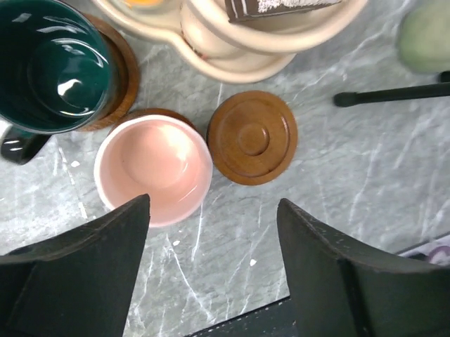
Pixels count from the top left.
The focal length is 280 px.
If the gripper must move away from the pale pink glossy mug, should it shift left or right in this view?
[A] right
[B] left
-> A
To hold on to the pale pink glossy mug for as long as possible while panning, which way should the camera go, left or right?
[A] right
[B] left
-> B
